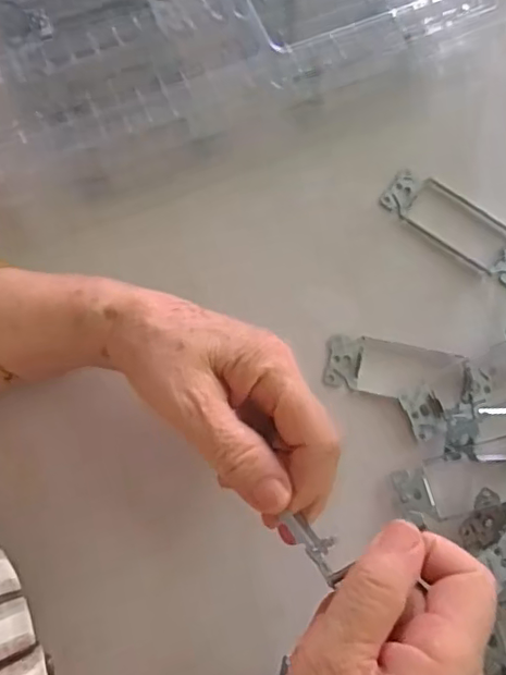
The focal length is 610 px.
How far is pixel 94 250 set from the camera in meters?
0.409

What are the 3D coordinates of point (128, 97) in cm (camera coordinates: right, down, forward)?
(-7.4, -14.6, 37.4)

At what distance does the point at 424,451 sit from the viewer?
1.205 feet

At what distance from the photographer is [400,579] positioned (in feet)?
0.814

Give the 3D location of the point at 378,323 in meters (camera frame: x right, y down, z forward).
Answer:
(0.081, -0.009, 0.391)

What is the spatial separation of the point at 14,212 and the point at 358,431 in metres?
0.260

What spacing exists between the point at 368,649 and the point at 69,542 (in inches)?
7.97

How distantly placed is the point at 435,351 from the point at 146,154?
0.220 meters

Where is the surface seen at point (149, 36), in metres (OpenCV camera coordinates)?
(-0.061, -0.180, 0.367)

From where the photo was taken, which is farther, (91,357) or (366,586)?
(91,357)

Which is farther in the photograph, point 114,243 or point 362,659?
point 114,243

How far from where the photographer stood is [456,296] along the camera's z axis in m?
0.395

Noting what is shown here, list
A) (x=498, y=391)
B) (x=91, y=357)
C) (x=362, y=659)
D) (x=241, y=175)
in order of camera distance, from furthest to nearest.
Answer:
1. (x=241, y=175)
2. (x=498, y=391)
3. (x=91, y=357)
4. (x=362, y=659)

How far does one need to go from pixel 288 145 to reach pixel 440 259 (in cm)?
12.9

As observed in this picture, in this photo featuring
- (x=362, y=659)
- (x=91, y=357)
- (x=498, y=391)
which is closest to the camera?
(x=362, y=659)

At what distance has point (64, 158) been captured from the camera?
0.381 meters

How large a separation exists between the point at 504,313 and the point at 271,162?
0.185 m

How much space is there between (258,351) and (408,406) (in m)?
0.128

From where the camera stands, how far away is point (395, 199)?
409 mm

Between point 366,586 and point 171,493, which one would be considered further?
point 171,493

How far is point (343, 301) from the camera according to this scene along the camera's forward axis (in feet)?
1.302

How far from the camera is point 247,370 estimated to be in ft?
0.944

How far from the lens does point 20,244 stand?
1.353ft
